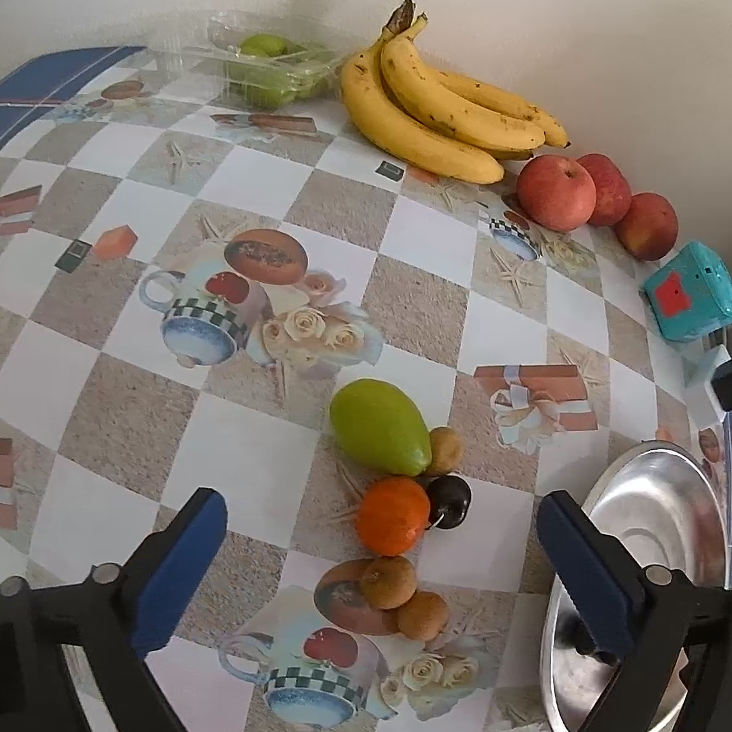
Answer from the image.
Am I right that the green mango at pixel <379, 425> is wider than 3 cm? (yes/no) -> yes
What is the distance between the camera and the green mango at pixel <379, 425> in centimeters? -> 17 cm
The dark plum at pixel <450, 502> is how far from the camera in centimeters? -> 18 cm
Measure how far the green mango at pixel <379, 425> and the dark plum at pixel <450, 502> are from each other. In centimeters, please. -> 5 cm
